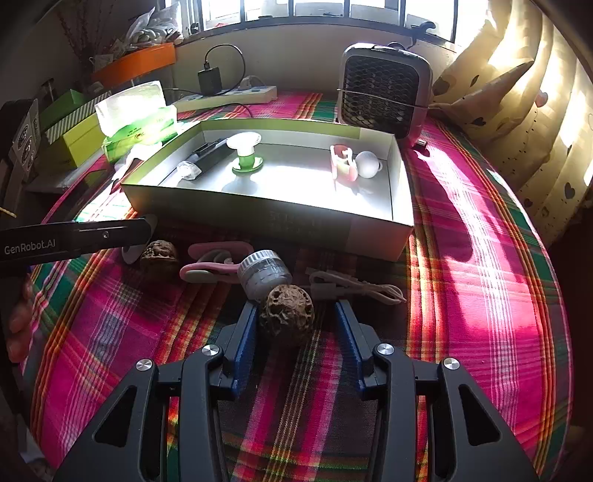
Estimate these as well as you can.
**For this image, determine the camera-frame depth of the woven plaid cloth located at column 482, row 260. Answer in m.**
It's 0.144 m away.

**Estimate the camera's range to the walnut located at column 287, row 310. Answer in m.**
Estimated at 0.098 m.

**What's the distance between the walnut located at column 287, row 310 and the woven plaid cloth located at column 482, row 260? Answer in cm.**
Just about 16.9 cm.

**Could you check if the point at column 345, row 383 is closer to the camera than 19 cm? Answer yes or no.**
Yes.

